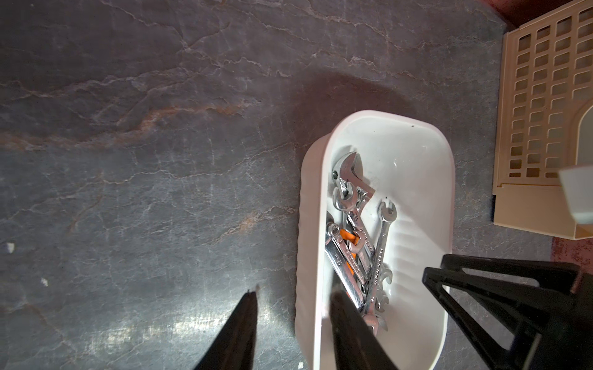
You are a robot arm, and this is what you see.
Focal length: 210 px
What's the 3D distance pixel (309,228) to pixel (104,313)? I need it in cm. -> Around 16.9 cm.
Distance from camera: which is greater, pixel (473,224) or pixel (309,228)? -> Pixel (473,224) is further away.
Determine whether pixel (161,142) is positioned at a distance of less than 8 cm from the camera. -> no
Give me the range from the camera to pixel (56,29). I need it in cm. -> The depth is 14.2 cm.
From this vantage point, how far off is pixel (104,313)? I need it in cm. -> I'd say 15.8 cm.
Judge whether pixel (104,264) lies more than 38 cm away from the camera. -> no
Say the depth of pixel (233,195). I need it in cm. -> Estimated at 19.3 cm.
